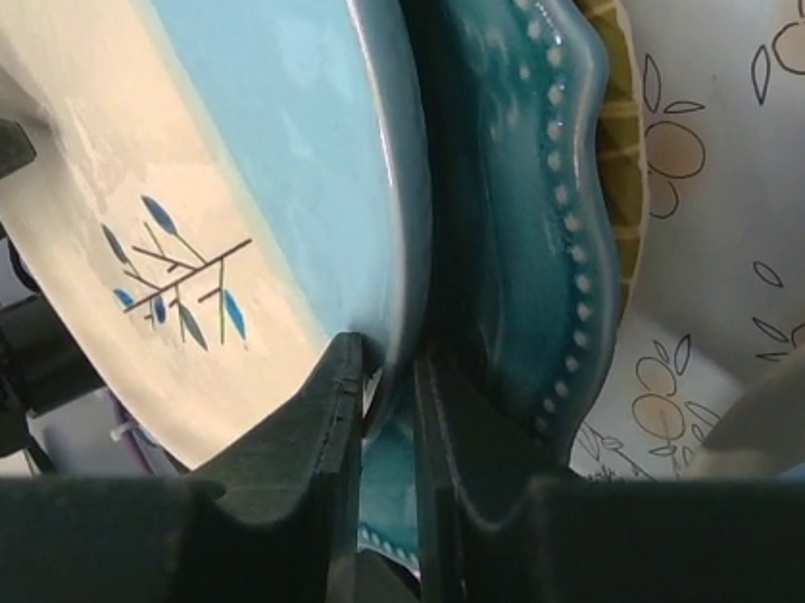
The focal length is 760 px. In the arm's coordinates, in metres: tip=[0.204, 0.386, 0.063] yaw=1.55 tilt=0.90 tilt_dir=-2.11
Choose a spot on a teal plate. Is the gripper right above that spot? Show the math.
Teal plate: at (496, 73)
Spot straight below the gripper: (541, 274)
Error right in the image ≈ 0.026 m, ignoring height (the point only appears left of the landing spot because of the viewpoint)
Error up in the image ≈ 0.061 m
Image right, in the arm's axes = (cos(yaw), sin(yaw)) = (cos(1.55), sin(1.55)) = (0.021, 1.000)
Image up, in the arm's axes = (-sin(yaw), cos(yaw)) = (-1.000, 0.021)
Move = error right × image right + error up × image up = 0.026 × (0.021, 1.000) + 0.061 × (-1.000, 0.021) = (-0.060, 0.027) m
New position = tip + move = (0.204, 0.386) + (-0.060, 0.027) = (0.144, 0.413) m
Distance to move = √((-0.060)² + 0.027²) = 0.066 m
Lined up (within 0.02 m)? 0.066 ≥ 0.02, so no
